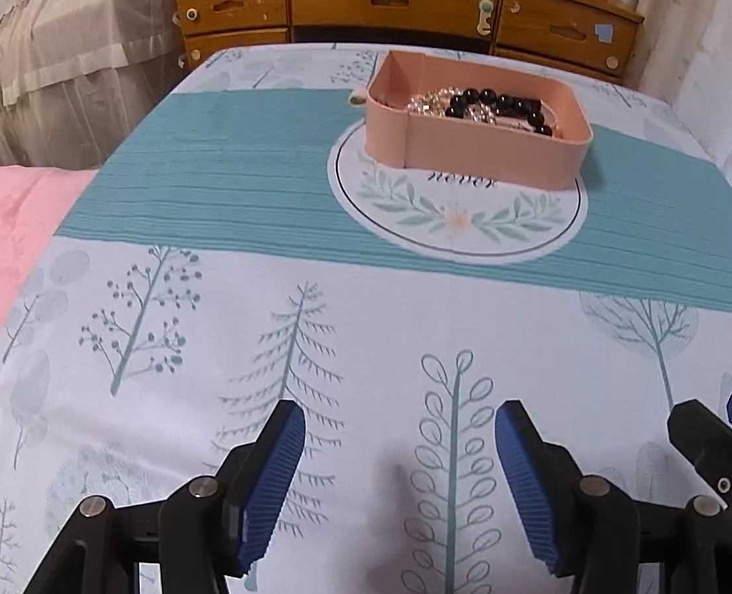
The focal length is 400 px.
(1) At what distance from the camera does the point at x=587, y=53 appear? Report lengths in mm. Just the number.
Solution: 722
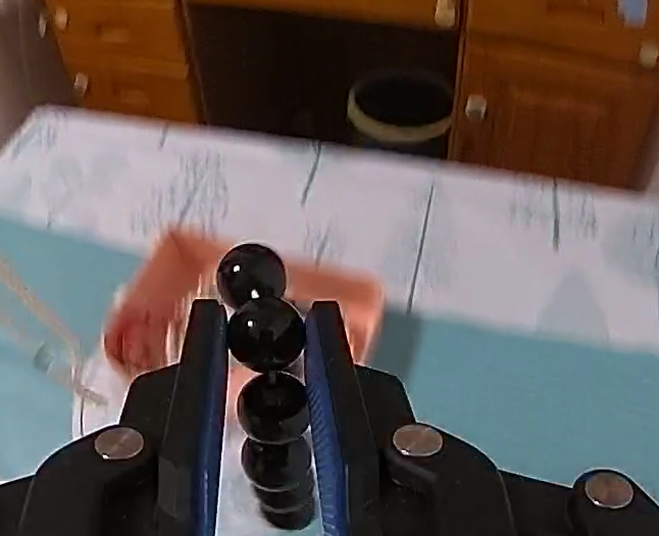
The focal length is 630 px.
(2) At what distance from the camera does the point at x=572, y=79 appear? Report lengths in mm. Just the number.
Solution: 918
